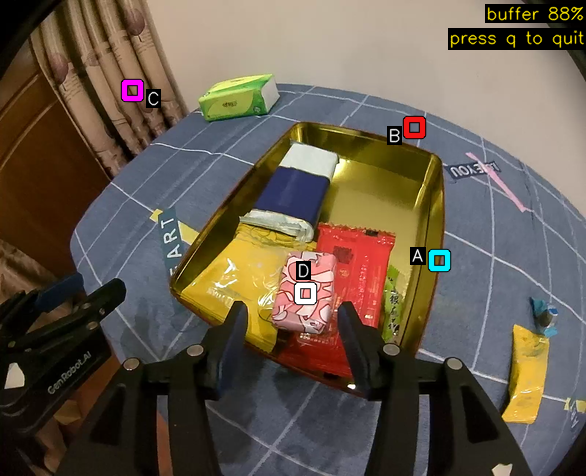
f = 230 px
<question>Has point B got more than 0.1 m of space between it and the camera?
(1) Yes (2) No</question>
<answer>1</answer>
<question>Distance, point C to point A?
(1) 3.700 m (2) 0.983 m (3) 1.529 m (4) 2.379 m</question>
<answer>2</answer>
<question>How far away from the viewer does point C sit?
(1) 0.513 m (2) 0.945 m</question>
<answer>1</answer>
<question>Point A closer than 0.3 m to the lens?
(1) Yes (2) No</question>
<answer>1</answer>
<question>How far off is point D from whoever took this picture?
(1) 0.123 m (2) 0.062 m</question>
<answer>1</answer>
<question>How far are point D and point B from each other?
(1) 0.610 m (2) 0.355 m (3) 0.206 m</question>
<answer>2</answer>
